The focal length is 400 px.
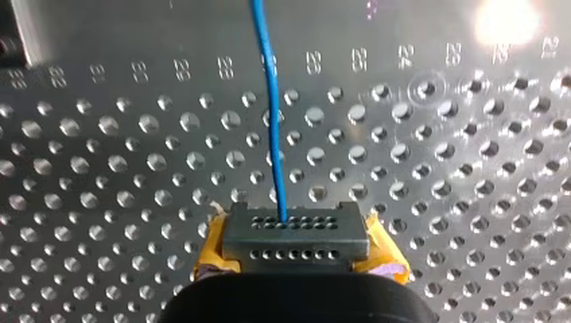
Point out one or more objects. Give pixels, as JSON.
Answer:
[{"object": "blue cable", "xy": [272, 115]}]

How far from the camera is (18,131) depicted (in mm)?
202

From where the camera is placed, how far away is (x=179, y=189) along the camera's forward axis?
208 millimetres

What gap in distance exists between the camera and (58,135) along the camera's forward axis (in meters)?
0.202

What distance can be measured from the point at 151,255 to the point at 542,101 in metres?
0.208

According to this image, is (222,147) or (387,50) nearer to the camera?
(387,50)

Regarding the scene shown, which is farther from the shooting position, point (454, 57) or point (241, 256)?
point (454, 57)

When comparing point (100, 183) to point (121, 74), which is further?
point (100, 183)

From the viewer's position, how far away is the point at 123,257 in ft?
0.744

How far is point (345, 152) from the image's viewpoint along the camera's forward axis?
0.642ft

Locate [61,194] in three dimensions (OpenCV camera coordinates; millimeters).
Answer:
(-119, 11, 214)

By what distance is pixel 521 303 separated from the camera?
0.222 m

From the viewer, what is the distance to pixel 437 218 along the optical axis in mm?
206

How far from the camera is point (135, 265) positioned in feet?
0.750

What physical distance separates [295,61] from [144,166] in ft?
0.301

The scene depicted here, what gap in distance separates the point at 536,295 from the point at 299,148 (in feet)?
0.498

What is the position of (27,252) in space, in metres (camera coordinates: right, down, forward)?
(-0.146, 0.045, 0.229)

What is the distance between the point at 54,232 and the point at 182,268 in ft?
0.236
